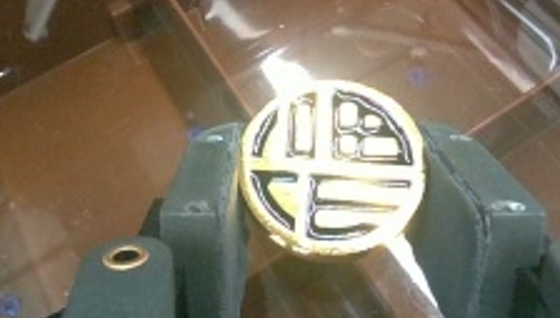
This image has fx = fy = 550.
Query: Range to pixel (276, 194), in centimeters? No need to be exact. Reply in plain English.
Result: Along the camera's viewing axis, pixel (276, 194) is 8 centimetres out.
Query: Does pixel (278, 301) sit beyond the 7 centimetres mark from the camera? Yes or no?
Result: yes
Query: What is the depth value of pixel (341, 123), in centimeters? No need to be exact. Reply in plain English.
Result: The estimated depth of pixel (341, 123) from the camera is 9 centimetres.
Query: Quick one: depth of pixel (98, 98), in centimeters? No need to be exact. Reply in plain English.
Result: Looking through the camera, pixel (98, 98) is about 20 centimetres away.
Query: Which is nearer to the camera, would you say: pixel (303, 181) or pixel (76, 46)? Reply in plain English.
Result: From the camera's viewpoint, the closer of pixel (303, 181) and pixel (76, 46) is pixel (303, 181).
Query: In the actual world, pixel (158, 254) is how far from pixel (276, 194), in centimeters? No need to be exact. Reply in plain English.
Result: As the crow flies, pixel (158, 254) to pixel (276, 194) is 2 centimetres.
